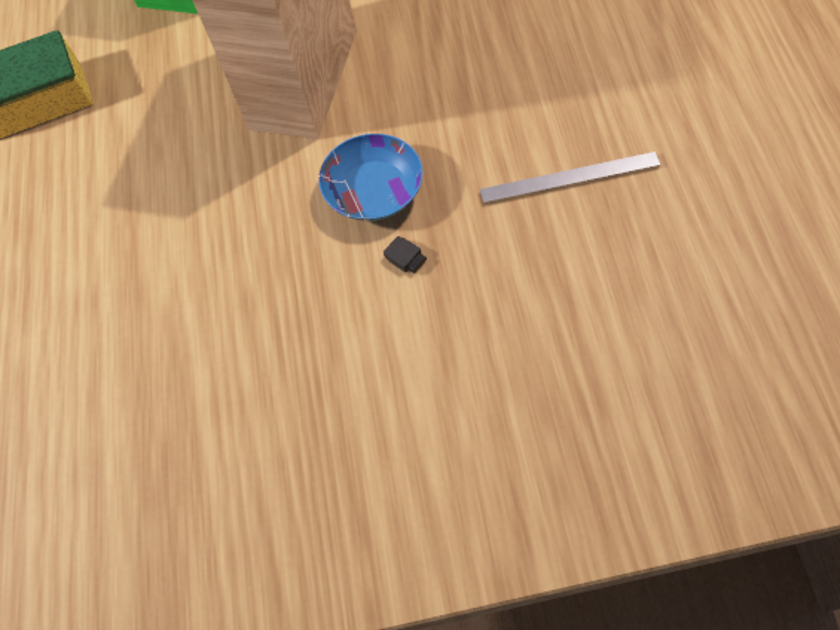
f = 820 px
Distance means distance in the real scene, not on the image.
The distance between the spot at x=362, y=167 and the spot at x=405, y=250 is 9 centimeters.
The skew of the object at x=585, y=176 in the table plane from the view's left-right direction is 11°.
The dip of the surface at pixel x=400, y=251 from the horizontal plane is 1°.
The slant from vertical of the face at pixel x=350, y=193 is 88°.
